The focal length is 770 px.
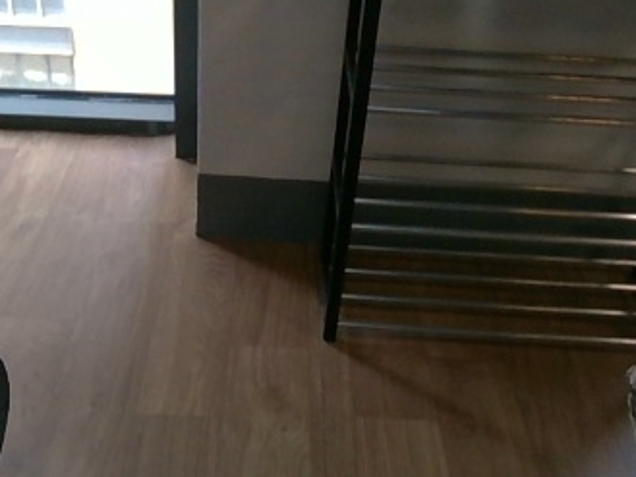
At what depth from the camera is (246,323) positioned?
3.111 feet

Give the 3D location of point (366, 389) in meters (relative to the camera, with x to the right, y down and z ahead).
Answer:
(0.052, 0.167, 0.875)

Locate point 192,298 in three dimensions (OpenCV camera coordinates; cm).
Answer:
(-16.2, 7.7, 98.5)

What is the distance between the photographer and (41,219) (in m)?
1.120

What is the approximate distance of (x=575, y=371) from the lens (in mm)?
919

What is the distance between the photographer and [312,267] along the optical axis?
1048mm

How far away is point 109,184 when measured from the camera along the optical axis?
3.973 feet

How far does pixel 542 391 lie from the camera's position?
0.895 meters

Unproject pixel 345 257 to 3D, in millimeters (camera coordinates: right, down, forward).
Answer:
(30, 22, 903)

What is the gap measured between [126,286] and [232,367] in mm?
208

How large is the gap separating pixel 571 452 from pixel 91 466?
49.2 cm

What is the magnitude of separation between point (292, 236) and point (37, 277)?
14.33 inches

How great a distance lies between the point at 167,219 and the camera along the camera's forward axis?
1.134 metres

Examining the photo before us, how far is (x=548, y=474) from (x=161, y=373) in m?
0.422

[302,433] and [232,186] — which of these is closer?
[302,433]

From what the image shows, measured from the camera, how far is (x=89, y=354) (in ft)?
2.914

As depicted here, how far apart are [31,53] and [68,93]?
0.109 meters

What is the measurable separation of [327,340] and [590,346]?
0.314 m

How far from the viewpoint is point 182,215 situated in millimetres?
1146

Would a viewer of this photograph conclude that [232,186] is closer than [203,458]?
No
